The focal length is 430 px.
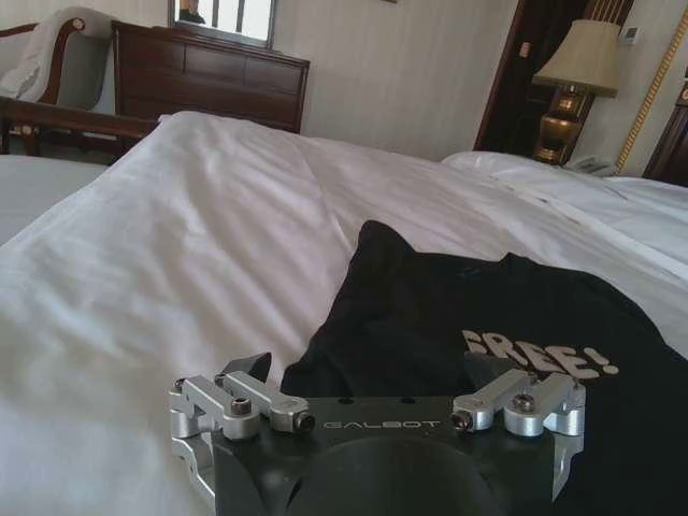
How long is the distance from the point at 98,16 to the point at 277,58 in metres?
1.007

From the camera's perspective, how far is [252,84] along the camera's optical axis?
271.1 centimetres

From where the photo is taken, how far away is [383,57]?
3.256 m

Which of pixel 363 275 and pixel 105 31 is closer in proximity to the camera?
pixel 363 275

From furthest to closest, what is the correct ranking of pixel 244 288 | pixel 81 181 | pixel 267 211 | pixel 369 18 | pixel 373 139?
1. pixel 373 139
2. pixel 369 18
3. pixel 81 181
4. pixel 267 211
5. pixel 244 288

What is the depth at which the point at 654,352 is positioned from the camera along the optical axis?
0.450 meters

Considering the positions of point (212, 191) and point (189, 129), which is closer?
point (212, 191)

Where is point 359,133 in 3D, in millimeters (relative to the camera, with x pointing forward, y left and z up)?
(3462, -111, 1063)

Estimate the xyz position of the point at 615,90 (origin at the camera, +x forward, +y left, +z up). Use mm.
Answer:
(2196, -1412, 906)

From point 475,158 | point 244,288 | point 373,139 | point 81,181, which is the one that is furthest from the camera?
point 373,139

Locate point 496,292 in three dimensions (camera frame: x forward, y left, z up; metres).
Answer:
(0.537, -0.191, -0.038)

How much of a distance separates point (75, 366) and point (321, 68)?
3.310 meters

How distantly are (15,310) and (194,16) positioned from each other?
3.179 metres

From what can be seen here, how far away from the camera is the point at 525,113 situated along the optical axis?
11.221 feet

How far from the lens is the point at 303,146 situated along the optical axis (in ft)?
3.979

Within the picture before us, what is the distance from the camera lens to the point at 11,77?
241.0 centimetres

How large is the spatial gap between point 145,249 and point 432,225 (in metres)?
0.482

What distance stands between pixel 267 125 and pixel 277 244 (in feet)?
8.216

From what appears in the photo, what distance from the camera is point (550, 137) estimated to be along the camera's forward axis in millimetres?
2368

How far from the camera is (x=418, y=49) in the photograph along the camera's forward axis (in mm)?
3278

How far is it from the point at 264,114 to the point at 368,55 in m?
1.026

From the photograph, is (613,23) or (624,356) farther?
(613,23)

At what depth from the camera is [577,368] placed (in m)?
0.423
